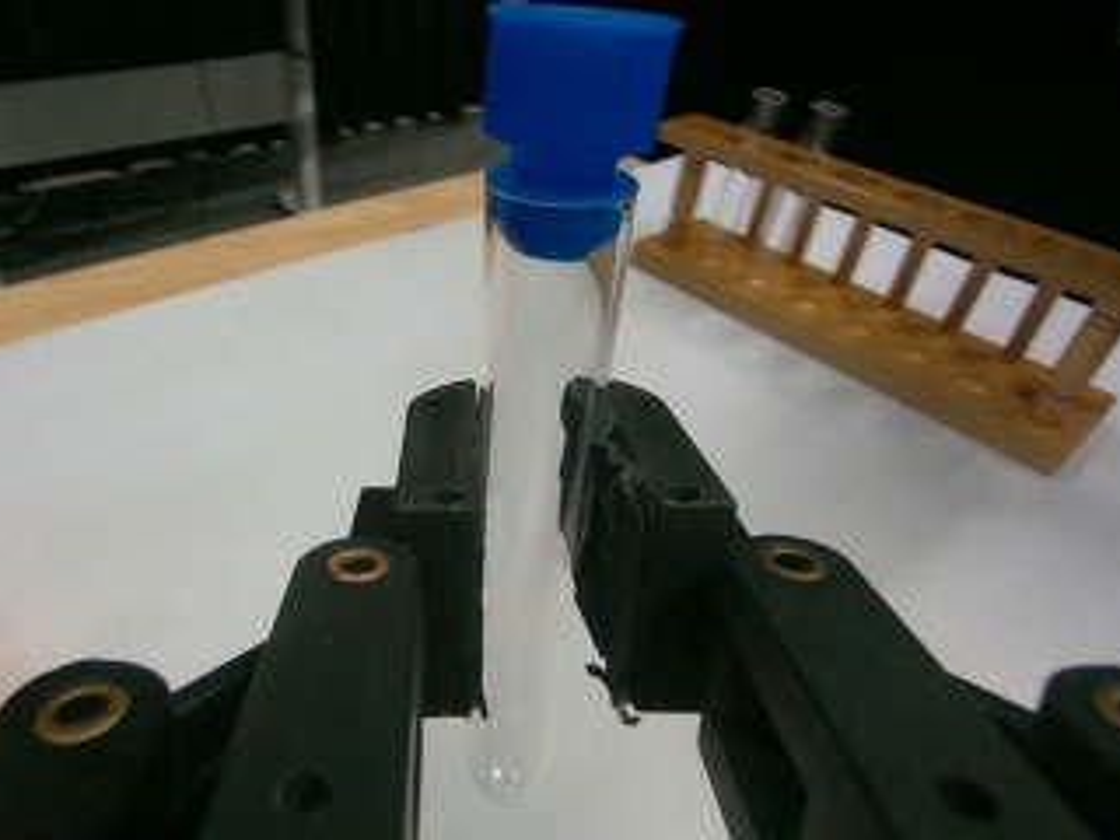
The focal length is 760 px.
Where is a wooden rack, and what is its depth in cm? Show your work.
Location: (1027, 407)
Edges: (671, 226), (1096, 367)
Span in pixels = sqrt((1096 - 671)^2 + (367 - 226)^2) = 448 px
Physical span ≈ 21.2 cm
Depth = focal length * physical span / span in pixels = 760 * 21.2 / 448 = 36.0 cm
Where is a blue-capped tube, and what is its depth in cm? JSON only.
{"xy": [579, 61], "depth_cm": 5.7}
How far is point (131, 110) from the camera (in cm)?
157.2
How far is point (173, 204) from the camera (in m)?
1.908
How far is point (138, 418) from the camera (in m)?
0.322
